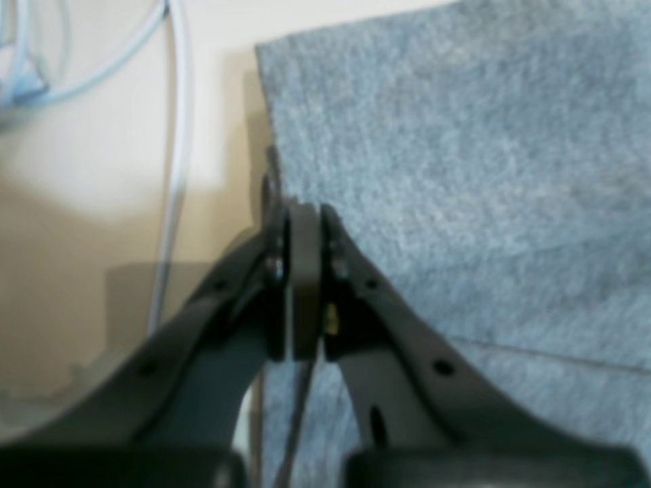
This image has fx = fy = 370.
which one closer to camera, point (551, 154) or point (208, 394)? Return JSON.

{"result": "point (208, 394)"}

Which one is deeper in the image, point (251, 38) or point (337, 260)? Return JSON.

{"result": "point (251, 38)"}

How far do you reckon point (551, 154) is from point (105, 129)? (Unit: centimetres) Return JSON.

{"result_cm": 17.3}

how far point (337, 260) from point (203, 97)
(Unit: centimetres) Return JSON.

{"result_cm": 9.3}

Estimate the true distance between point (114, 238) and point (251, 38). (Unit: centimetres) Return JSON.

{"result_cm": 9.6}

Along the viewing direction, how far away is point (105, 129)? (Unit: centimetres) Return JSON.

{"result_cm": 14.2}

